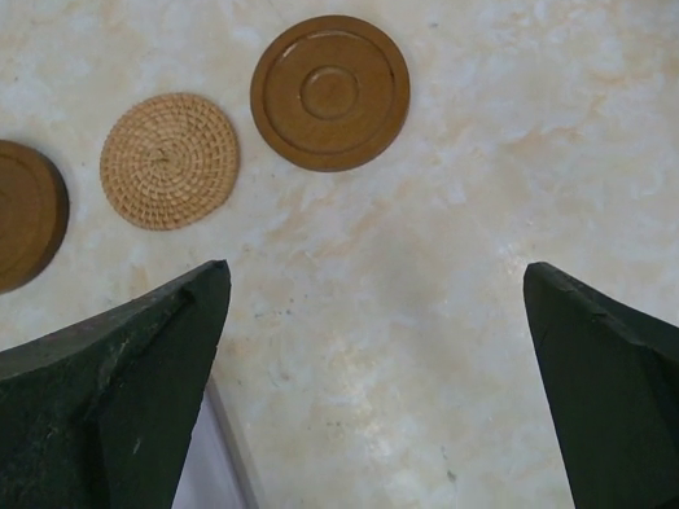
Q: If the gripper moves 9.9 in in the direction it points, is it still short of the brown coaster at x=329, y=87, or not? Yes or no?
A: No.
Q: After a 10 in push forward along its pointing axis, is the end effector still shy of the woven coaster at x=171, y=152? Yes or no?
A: No.
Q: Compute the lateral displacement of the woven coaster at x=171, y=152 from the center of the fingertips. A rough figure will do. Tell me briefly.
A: 6 in to the left, more or less.
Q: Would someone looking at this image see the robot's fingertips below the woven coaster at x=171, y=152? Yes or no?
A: Yes.
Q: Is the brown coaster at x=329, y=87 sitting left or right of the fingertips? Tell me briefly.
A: Pretty sure it's left.
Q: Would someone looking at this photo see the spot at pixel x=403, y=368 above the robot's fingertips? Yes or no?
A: No.
